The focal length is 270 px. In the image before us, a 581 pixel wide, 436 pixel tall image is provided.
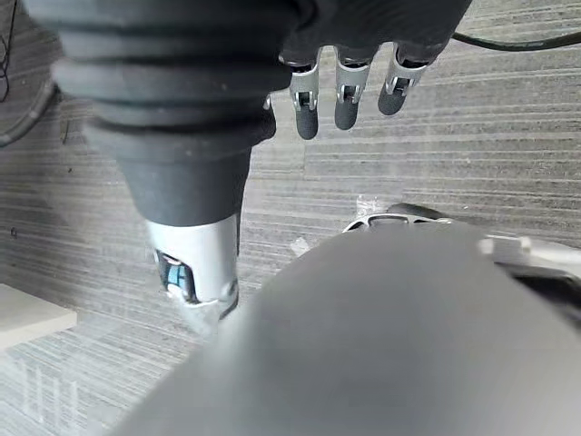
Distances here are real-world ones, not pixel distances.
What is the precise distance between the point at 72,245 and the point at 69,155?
338mm

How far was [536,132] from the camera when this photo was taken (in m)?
0.494

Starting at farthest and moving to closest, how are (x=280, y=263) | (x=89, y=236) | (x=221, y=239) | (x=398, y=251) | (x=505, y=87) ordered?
(x=89, y=236)
(x=280, y=263)
(x=505, y=87)
(x=398, y=251)
(x=221, y=239)

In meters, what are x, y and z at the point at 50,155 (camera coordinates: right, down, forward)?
(-0.913, -0.287, 1.069)

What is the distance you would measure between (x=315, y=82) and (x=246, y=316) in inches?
5.49

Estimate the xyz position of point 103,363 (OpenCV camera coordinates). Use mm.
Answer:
(-610, 456, 926)

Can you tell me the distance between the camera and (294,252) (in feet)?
2.265

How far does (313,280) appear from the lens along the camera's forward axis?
0.294ft

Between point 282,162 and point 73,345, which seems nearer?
point 282,162

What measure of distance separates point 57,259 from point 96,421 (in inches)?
23.28

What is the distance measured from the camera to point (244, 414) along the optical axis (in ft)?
0.196

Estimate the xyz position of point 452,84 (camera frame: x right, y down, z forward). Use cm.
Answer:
(33.6, -28.8, 54.3)

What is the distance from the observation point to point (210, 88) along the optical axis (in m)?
0.045

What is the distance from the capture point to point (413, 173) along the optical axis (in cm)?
56.7

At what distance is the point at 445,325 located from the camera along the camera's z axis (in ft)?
0.229

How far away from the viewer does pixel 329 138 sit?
2.173 ft

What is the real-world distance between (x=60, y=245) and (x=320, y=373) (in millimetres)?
1285

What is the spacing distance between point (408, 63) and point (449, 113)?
1.681 ft

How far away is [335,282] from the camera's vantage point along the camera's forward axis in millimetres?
87

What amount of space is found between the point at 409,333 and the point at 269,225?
0.657 meters

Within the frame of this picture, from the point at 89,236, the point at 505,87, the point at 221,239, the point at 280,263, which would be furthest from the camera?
the point at 89,236

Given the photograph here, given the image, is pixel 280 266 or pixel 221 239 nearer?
pixel 221 239

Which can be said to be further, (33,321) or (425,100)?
(33,321)
